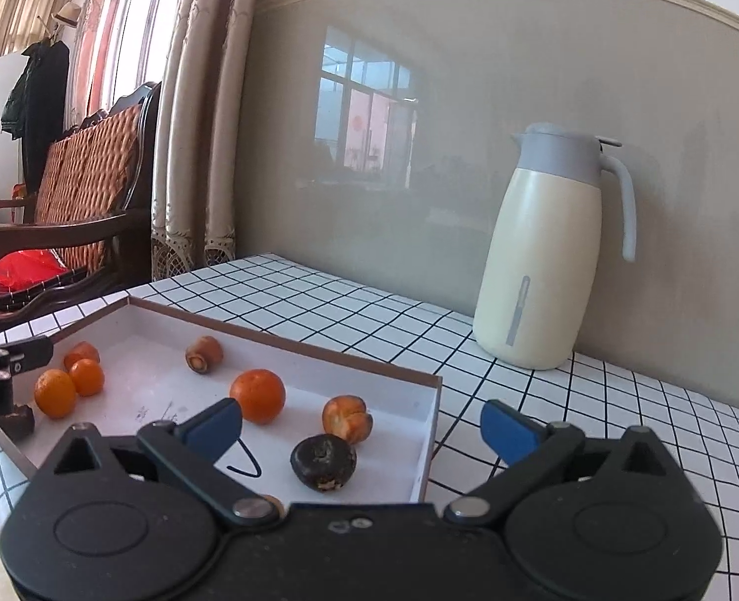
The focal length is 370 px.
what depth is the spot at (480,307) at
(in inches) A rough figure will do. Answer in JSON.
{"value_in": 17}

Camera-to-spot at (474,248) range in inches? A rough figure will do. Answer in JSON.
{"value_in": 20}

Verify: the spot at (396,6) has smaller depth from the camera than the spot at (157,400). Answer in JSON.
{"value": false}

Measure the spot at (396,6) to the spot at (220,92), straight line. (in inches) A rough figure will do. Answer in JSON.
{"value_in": 14}

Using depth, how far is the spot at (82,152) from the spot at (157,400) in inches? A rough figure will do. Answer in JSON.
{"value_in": 51}

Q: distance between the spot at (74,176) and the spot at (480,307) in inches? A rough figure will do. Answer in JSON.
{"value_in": 56}

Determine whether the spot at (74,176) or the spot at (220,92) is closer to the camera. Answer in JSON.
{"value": "spot at (220,92)"}

